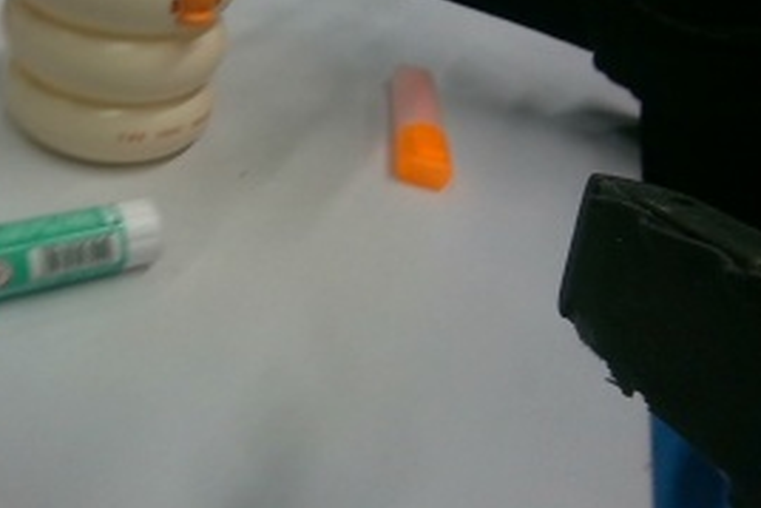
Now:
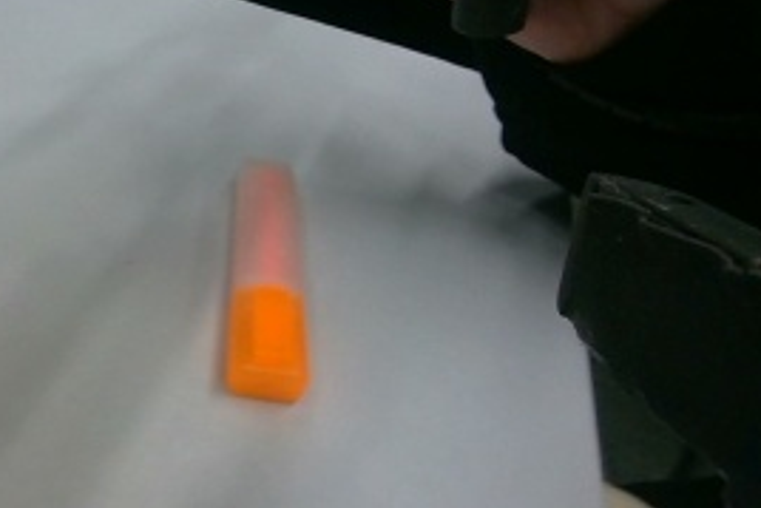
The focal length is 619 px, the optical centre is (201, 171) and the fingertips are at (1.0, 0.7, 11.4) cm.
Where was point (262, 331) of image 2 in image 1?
[420, 143]
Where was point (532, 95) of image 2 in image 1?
[620, 24]
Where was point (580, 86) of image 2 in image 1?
[655, 9]
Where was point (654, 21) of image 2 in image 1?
out of view
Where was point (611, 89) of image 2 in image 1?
[679, 9]
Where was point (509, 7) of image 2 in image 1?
out of view
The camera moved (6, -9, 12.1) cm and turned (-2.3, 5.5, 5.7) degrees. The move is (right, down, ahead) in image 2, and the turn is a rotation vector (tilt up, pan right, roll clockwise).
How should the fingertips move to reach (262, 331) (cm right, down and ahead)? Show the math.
Same point in image 1: (420, 143)
Lens distortion: small
Without the rotation = (420, 143) rotated by (2.3, -5.5, -5.7) degrees = (351, 101)
Parallax in y = 101 - 331 = -230 px
Pixels from centre = 101 - 171 = -70 px
Depth = (focal length * move down - pixels from centre * move ahead) / parallax = (619 * (-9) - (-70) * 12.1) / (-230) = (-5571 - (-847)) / (-230) = -4724 / (-230) = 20.5 cm
Right of the camera = (x - centre x) * depth / focal length = (262 - 201) * 20.5 / 619 = 2.0 cm
Down from the camera = (y - centre y) * depth / focal length = (331 - 171) * 20.5 / 619 = 5.3 cm
Offset = (right, down, depth) - fingertips = (2.0, 5.3, 20.5) - (1.0, 0.7, 11.4) = (1.0, 4.6, 9.1) cm
Between the fingers? no
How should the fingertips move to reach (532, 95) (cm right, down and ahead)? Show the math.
Same point in image 1: (620, 24)
Lens distortion: small
Without the rotation = (620, 24) rotated by (2.3, -5.5, -5.7) degrees = (526, -30)
Parallax in y = -30 - 95 = -125 px
Pixels from centre = -30 - 171 = -201 px
Depth = (focal length * move down - pixels from centre * move ahead) / parallax = (619 * (-9) - (-201) * 12.1) / (-125) = (-5571 - (-2432.1)) / (-125) = -3138.9 / (-125) = 25.1 cm
Right of the camera = (x - centre x) * depth / focal length = (532 - 201) * 25.1 / 619 = 13.4 cm
Down from the camera = (y - centre y) * depth / focal length = (95 - 171) * 25.1 / 619 = -3.1 cm
Offset = (right, down, depth) - fingertips = (13.4, -3.1, 25.1) - (1.0, 0.7, 11.4) = (12.4, -3.8, 13.7) cm
Between the fingers? no
